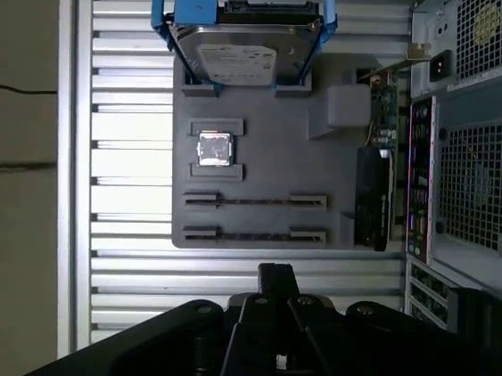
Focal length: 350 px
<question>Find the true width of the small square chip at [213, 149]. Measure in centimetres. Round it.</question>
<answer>Around 4 centimetres.</answer>
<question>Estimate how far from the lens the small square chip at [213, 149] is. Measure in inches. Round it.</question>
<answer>Around 14 inches.</answer>
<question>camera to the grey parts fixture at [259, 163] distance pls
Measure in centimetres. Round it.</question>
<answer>Around 37 centimetres.</answer>
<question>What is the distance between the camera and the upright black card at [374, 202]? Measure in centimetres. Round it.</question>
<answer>Around 31 centimetres.</answer>
